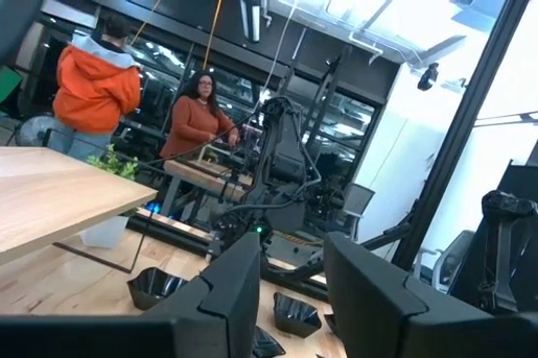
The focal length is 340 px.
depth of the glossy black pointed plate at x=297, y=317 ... 57 cm
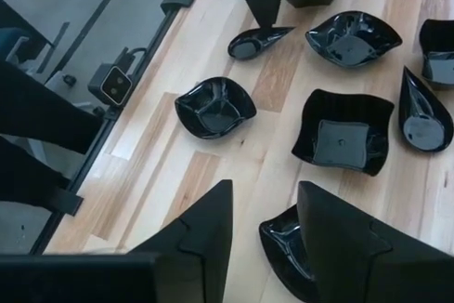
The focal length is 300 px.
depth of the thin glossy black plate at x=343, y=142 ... 33 cm
